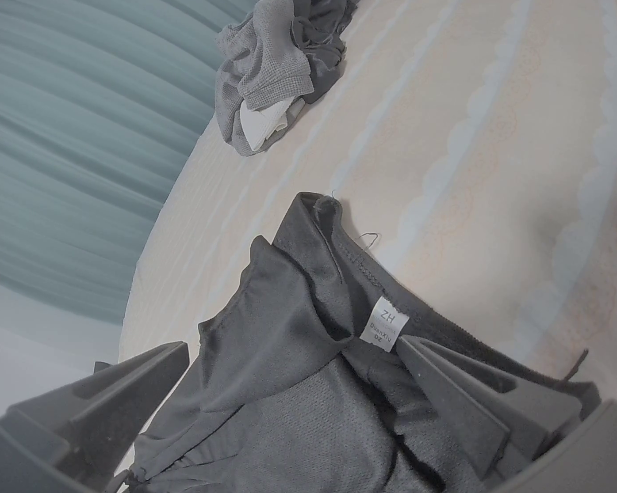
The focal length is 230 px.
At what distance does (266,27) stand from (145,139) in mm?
1433

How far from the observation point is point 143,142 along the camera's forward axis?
1.15 meters

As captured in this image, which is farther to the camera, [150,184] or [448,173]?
[150,184]

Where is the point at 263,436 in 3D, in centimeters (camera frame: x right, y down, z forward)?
(-2.6, 12.4, 12.4)

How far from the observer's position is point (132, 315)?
30.48 inches

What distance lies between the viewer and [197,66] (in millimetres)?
1017

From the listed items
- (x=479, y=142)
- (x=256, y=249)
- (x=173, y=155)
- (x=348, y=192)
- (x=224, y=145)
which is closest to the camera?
(x=479, y=142)

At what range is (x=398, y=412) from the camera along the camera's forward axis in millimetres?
88

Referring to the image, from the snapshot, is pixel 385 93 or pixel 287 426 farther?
pixel 385 93

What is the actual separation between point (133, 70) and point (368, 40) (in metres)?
1.47

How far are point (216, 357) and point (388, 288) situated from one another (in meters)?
0.16

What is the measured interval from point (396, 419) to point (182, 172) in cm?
121.9

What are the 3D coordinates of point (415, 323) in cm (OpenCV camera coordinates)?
(5.1, 3.7, 10.3)

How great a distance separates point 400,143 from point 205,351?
23.9 cm

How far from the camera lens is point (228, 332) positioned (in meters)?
0.19

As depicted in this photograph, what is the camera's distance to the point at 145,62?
87.0 centimetres

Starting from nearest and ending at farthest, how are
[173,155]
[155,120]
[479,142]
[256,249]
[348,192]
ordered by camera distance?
1. [479,142]
2. [348,192]
3. [256,249]
4. [155,120]
5. [173,155]

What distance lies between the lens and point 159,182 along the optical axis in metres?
1.35

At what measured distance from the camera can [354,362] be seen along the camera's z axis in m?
0.11

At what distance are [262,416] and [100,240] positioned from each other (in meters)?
2.02

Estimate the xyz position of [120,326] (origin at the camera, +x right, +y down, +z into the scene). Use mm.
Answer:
(-2035, 924, 1987)

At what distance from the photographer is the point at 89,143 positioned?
3.211 ft

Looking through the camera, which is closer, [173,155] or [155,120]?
[155,120]
